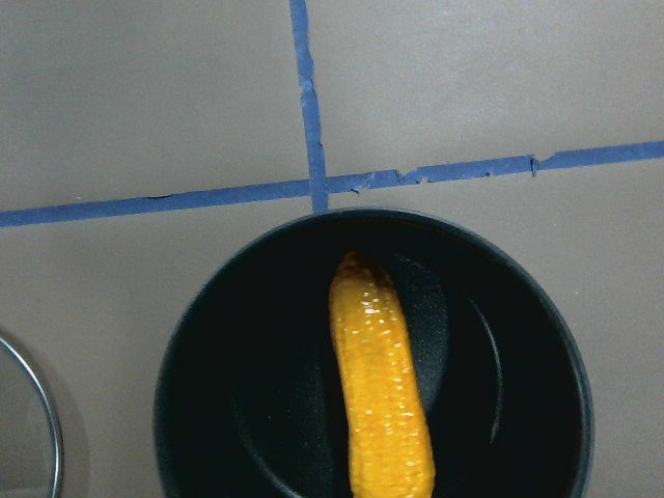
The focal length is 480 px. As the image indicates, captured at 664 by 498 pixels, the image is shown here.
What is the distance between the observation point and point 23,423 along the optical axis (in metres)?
0.286

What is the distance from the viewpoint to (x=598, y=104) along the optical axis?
28.2 cm

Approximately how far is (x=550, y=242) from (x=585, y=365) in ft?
0.239

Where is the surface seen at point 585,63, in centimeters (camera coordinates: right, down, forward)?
(15.0, -10.9, 28.4)

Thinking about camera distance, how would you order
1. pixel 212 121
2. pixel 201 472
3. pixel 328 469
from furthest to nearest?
1. pixel 212 121
2. pixel 328 469
3. pixel 201 472

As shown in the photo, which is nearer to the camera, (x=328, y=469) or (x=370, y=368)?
(x=370, y=368)

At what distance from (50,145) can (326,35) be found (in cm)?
18.4

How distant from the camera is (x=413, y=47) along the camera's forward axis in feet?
0.950

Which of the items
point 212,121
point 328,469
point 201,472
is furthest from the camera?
point 212,121

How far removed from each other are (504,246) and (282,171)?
5.44 inches

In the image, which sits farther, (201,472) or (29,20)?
(29,20)

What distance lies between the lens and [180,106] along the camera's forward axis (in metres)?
0.294

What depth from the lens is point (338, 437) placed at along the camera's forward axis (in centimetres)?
27.3

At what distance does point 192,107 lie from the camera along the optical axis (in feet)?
0.965

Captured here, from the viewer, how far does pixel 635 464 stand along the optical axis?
10.57 inches

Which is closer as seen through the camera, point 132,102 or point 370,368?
point 370,368

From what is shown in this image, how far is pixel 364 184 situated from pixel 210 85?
113 millimetres

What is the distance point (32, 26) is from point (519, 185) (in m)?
0.318

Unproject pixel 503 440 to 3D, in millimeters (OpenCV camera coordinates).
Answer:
(94, 106, 264)

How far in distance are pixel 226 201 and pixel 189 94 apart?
0.071 meters

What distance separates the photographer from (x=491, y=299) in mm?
261

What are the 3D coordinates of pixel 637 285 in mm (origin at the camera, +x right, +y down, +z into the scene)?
(174, 22, 274)

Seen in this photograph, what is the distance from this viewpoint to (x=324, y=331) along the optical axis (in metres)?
0.277
